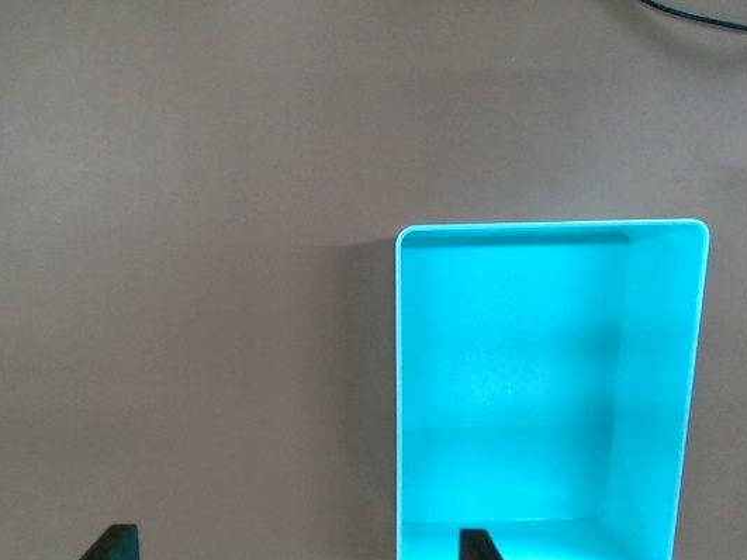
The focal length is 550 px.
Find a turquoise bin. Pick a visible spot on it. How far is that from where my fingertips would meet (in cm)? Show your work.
Where the fingertips would meet: at (303, 538), depth ~ 16.4 cm
Turquoise bin: at (547, 336), depth ~ 53.1 cm
Forward = object depth - fingertip depth = 53.1 - 16.4 = 36.7 cm
Right of the fingertips ~ 21.4 cm
Down from the fingertips ~ -6.3 cm
Straight-line distance = sqrt(forward**2 + right**2 + down**2) = sqrt(36.7**2 + 21.4**2 + (-6.3)**2) = 42.9 cm
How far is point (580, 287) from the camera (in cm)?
52.0
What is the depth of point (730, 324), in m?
0.53
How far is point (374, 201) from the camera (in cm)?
50.5
